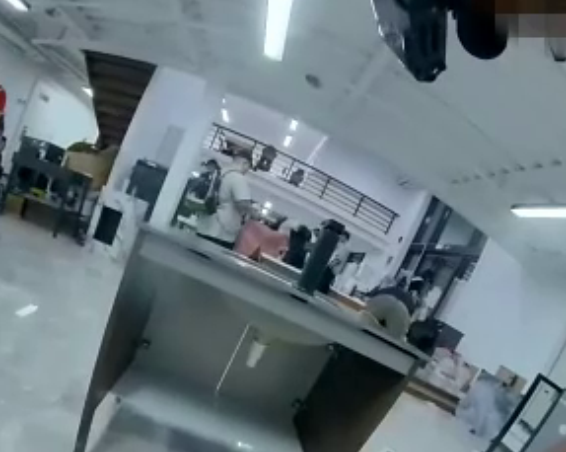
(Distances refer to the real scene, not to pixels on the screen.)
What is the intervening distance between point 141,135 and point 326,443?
4.457 metres

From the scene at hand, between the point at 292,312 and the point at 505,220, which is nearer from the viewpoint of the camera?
the point at 292,312

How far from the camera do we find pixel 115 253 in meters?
3.197

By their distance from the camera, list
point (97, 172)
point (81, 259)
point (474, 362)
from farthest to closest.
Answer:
point (474, 362) → point (97, 172) → point (81, 259)

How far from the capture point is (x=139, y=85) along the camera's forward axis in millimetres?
4380

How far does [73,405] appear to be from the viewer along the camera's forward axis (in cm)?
79.6

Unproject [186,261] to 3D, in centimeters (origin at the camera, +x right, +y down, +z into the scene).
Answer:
(-20.8, 7.0, 62.3)

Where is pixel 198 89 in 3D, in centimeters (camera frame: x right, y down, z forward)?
(-131.0, -229.9, 490.4)

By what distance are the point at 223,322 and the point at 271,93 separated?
3.541 meters

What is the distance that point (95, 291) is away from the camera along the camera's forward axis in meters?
2.067

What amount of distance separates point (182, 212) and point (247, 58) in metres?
2.072

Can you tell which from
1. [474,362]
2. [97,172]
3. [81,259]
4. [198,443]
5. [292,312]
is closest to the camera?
[292,312]

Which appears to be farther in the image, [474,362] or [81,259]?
[474,362]

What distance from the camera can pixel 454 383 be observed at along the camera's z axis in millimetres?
3904

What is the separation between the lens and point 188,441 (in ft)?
2.978

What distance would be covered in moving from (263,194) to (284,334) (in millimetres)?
7098

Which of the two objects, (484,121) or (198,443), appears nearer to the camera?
(198,443)

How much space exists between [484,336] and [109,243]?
570.3cm

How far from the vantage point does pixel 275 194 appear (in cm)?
780.5

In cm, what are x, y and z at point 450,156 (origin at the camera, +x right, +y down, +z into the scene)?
(203.5, -93.2, 364.4)

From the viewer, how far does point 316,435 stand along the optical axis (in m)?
0.880

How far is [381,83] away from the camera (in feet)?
10.236

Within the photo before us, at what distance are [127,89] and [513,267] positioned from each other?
6.810 metres
